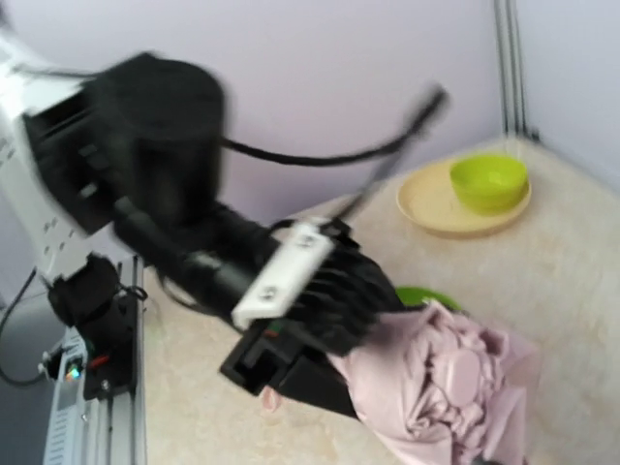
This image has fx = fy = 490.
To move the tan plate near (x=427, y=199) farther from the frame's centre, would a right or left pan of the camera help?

left

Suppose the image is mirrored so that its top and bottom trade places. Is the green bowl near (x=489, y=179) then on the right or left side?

right

